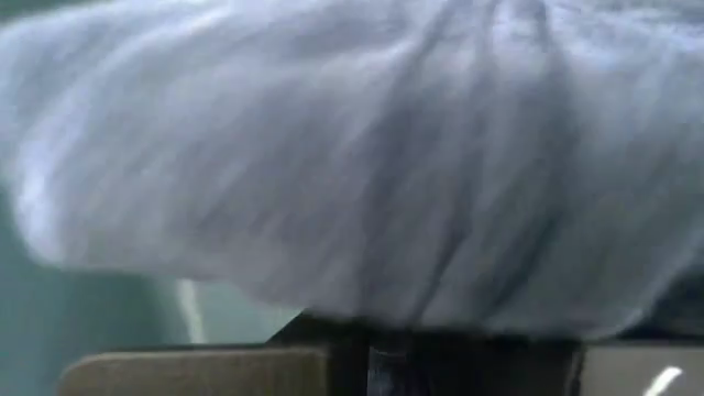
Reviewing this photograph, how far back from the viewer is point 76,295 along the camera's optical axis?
0.162m

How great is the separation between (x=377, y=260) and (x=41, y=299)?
0.184m

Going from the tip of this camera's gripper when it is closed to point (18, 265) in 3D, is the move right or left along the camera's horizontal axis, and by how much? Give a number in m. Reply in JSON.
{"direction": "left", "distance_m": 0.164}

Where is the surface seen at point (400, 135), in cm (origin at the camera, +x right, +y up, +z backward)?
(0.7, 1.1, -5.7)

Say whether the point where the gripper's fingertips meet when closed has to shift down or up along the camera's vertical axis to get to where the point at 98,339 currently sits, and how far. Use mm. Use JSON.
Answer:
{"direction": "down", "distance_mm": 45}

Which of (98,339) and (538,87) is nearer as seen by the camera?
(538,87)

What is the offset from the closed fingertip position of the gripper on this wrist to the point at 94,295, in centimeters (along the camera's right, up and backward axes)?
(-12.9, -2.4, -5.1)

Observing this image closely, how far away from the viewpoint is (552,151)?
5.5 centimetres

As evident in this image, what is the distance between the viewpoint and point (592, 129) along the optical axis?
0.180ft

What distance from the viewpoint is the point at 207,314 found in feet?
0.514

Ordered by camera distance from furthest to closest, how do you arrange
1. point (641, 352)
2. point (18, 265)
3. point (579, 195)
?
point (18, 265), point (579, 195), point (641, 352)

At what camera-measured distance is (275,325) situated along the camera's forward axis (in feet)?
0.499

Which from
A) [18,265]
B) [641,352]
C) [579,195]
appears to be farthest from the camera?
[18,265]

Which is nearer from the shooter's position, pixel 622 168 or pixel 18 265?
pixel 622 168

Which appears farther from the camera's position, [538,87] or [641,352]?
[538,87]

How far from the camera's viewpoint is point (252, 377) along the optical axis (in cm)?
3.6

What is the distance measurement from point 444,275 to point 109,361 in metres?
0.046

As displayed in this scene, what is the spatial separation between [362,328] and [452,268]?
0.019 meters

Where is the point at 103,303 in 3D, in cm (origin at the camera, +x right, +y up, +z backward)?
(-11.5, -4.6, -16.1)

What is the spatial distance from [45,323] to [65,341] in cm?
1.2

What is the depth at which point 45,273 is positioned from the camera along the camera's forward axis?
6.34 inches

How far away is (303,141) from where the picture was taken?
59mm

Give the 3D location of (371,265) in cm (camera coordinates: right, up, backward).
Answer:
(0.3, -1.1, -6.0)

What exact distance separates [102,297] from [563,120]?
190 millimetres

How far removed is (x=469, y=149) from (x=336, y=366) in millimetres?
38

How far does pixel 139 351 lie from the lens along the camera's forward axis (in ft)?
0.117

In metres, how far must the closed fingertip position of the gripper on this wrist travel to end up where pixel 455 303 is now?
0.050
